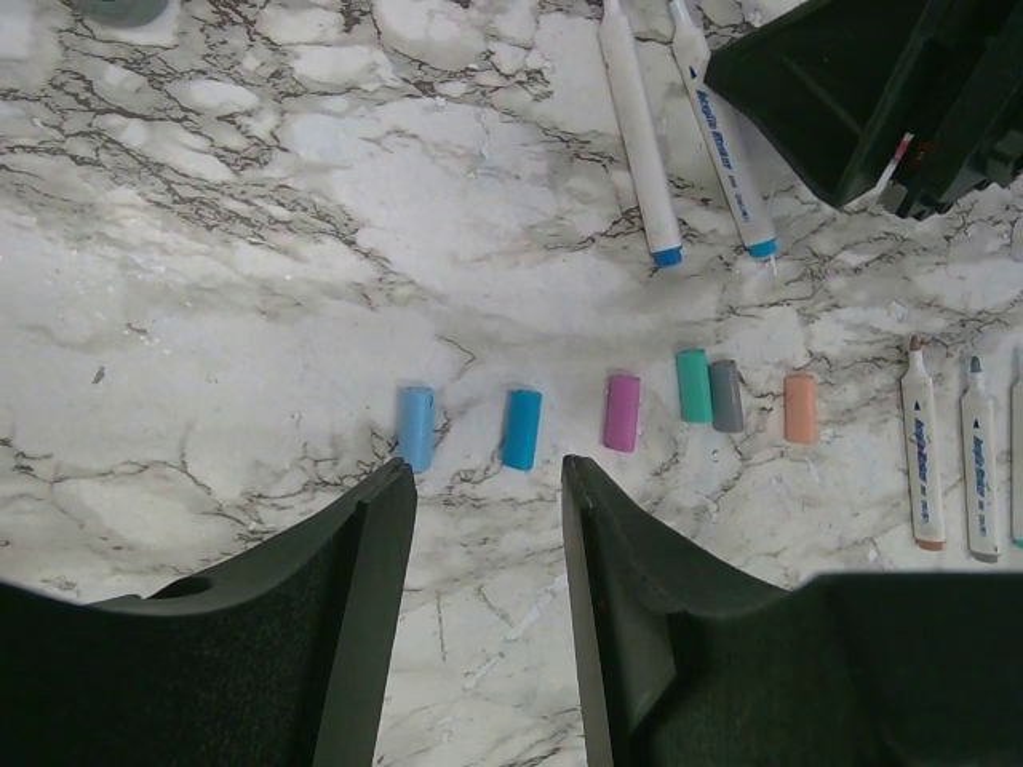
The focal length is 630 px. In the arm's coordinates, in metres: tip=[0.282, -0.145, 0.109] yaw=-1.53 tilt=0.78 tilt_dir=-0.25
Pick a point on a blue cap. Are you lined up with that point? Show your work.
Blue cap: pixel (523, 400)
Where the gripper would land, going straight down: (430, 411)
Gap right in the image: about 0.037 m
Gap up in the image: about 0.002 m
Image right, in the arm's axes = (cos(yaw), sin(yaw)) = (cos(-1.53), sin(-1.53)) = (0.041, -0.999)
Image up, in the arm's axes = (-sin(yaw), cos(yaw)) = (0.999, 0.041)
Move = gap right * image right + gap up * image up = 0.037 * (0.041, -0.999) + 0.002 * (0.999, 0.041) = (0.004, -0.037) m
Goal = tip + move = (0.282, -0.145) + (0.004, -0.037) = (0.286, -0.182) m
Length of the move = sqrt(0.004^2 + (-0.037)^2) = 0.037 m
Lined up (within 0.02 m)? 0.037 >= 0.02, so no
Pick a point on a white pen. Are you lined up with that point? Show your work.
White pen: pixel (630, 99)
Where the gripper would land, going straight down: (430, 411)
Gap right in the image: about 0.079 m
Gap up in the image: about 0.118 m
Image right, in the arm's axes = (cos(yaw), sin(yaw)) = (cos(-1.53), sin(-1.53)) = (0.041, -0.999)
Image up, in the arm's axes = (-sin(yaw), cos(yaw)) = (0.999, 0.041)
Move = gap right * image right + gap up * image up = 0.079 * (0.041, -0.999) + 0.118 * (0.999, 0.041) = (0.121, -0.074) m
Goal = tip + move = (0.282, -0.145) + (0.121, -0.074) = (0.403, -0.219) m
Length of the move = sqrt(0.121^2 + (-0.074)^2) = 0.142 m
Lined up (within 0.02 m)? 0.142 >= 0.02, so no
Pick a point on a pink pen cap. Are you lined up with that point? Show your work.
Pink pen cap: pixel (624, 387)
Where the gripper would land, going straight down: (430, 411)
Gap right in the image: about 0.079 m
Gap up in the image: about 0.006 m
Image right, in the arm's axes = (cos(yaw), sin(yaw)) = (cos(-1.53), sin(-1.53)) = (0.041, -0.999)
Image up, in the arm's axes = (-sin(yaw), cos(yaw)) = (0.999, 0.041)
Move = gap right * image right + gap up * image up = 0.079 * (0.041, -0.999) + 0.006 * (0.999, 0.041) = (0.009, -0.079) m
Goal = tip + move = (0.282, -0.145) + (0.009, -0.079) = (0.291, -0.224) m
Length of the move = sqrt(0.009^2 + (-0.079)^2) = 0.080 m
Lined up (within 0.02 m)? 0.080 >= 0.02, so no
